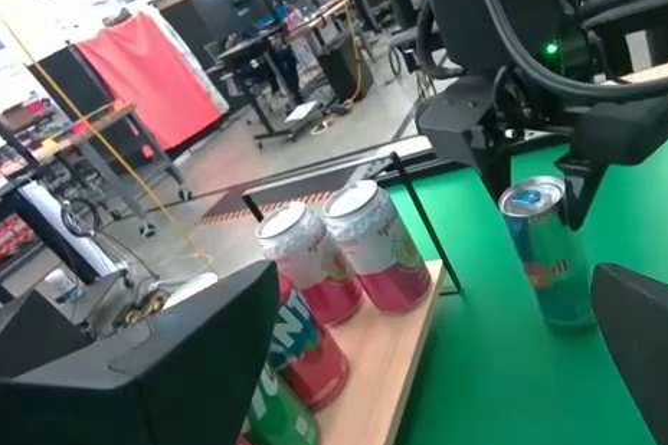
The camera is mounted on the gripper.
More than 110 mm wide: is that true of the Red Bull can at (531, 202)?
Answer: Nope.
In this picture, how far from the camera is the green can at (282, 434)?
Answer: 333 mm.
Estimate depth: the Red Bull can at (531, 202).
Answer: 352 mm.
